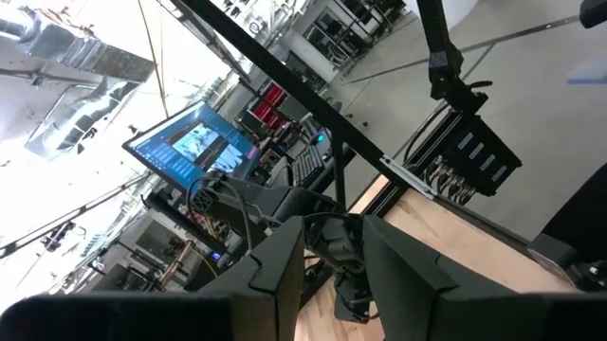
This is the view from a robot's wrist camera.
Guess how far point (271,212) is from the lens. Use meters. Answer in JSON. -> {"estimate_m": 0.442}
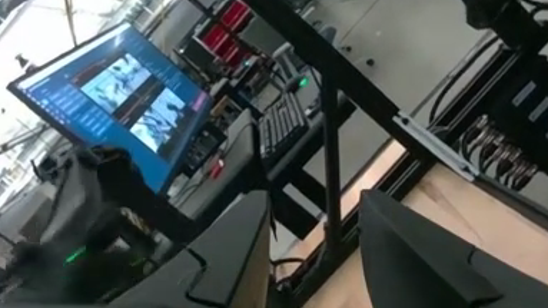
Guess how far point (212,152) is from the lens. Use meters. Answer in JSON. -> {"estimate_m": 1.511}
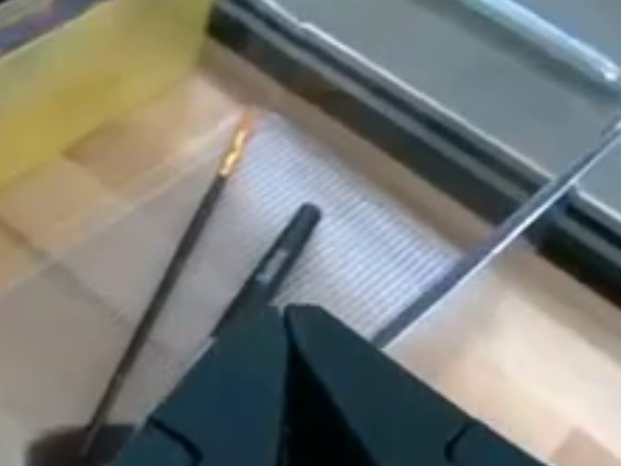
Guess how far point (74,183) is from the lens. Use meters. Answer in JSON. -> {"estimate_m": 0.361}
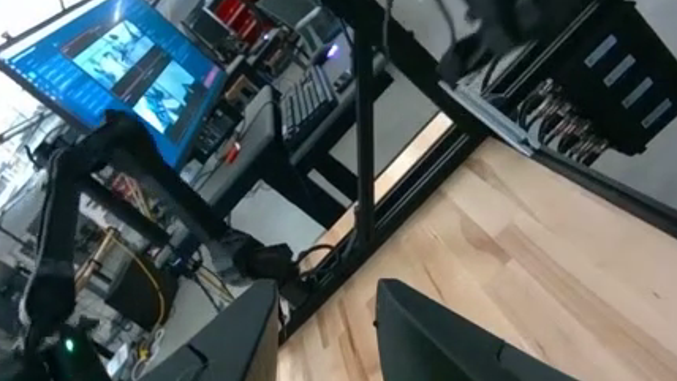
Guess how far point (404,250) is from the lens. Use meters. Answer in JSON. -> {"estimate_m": 0.711}
